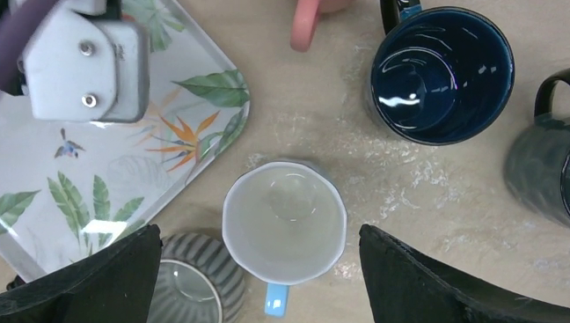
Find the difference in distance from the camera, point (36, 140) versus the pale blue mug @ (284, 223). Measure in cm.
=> 9.2
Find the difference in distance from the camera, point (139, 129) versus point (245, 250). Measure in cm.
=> 10.3
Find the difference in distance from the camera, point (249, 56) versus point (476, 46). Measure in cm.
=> 7.4
